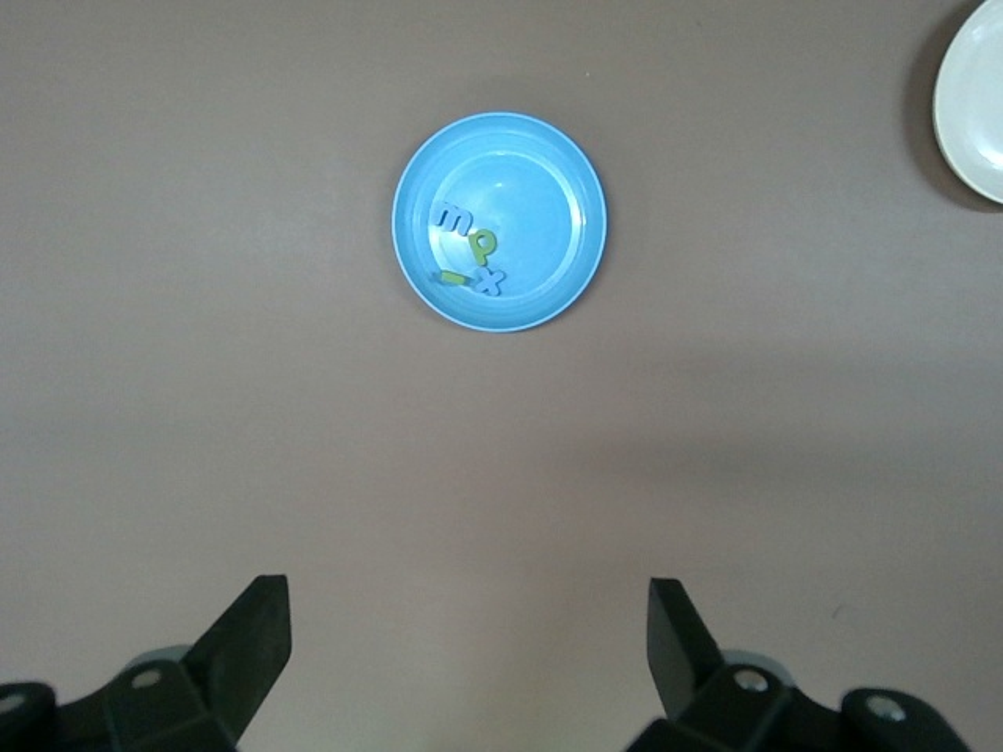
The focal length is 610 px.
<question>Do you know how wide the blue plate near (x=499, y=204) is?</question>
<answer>Roughly 19.7 centimeters</answer>
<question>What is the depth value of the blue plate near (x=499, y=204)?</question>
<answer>Roughly 57.8 centimeters</answer>
